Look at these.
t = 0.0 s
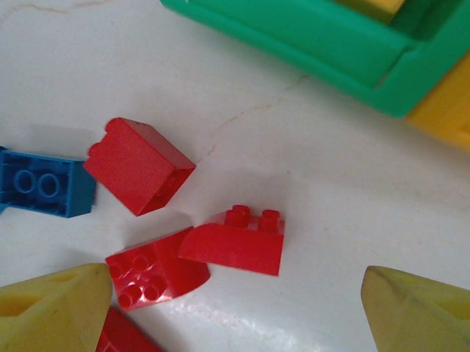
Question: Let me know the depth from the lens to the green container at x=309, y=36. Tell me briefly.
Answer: Estimated at 11.2 cm.

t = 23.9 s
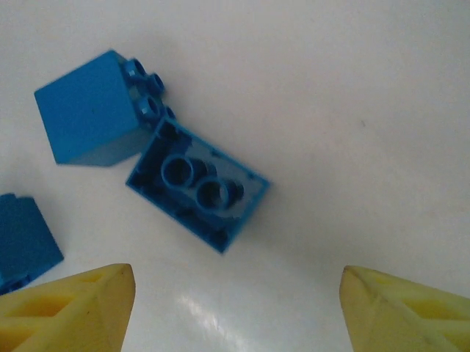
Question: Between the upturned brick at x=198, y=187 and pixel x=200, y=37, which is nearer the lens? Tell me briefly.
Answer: That's the upturned brick at x=198, y=187.

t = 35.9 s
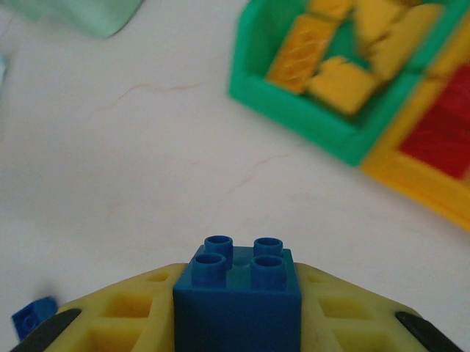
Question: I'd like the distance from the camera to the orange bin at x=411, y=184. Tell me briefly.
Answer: The depth is 19.2 cm.

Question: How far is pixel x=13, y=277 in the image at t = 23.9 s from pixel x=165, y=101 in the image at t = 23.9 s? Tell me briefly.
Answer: That's roughly 9.9 cm.

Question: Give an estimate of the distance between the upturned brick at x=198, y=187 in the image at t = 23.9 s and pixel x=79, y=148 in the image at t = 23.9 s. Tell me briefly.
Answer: Straight line: 4.7 cm.

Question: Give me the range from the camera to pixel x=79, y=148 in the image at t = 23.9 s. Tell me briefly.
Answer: Its depth is about 10.8 cm.

